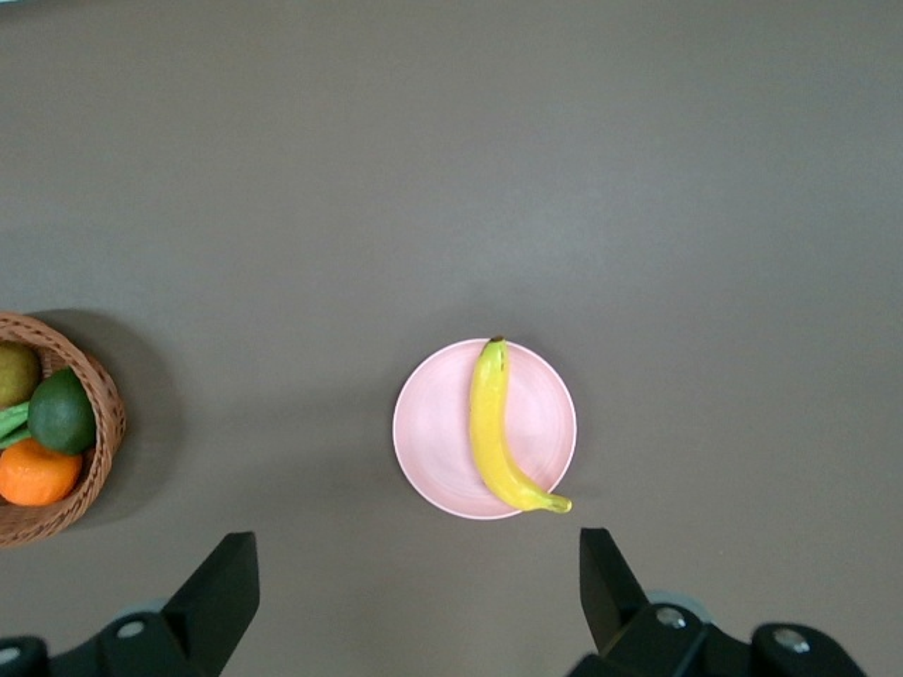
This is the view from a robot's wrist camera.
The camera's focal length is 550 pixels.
From the end effector fingertips to the banana near (505, 480) it is 429 mm.
